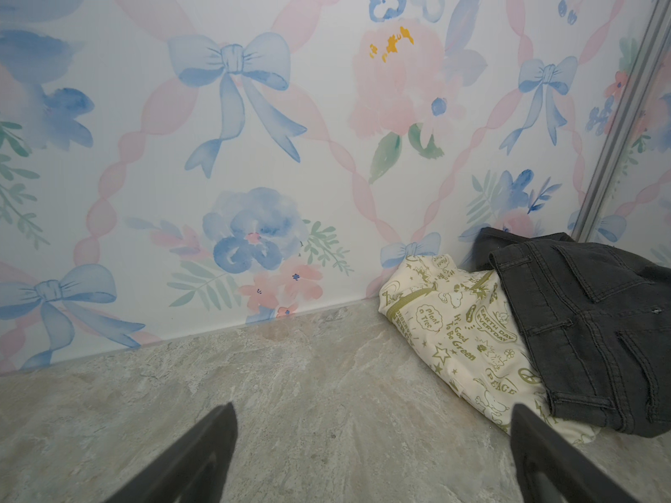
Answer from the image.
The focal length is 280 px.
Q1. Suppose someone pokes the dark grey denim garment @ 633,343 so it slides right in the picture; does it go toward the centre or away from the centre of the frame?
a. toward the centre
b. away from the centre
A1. b

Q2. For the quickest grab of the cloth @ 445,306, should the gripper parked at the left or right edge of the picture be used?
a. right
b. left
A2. a

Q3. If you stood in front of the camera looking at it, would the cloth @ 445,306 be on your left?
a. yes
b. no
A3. a

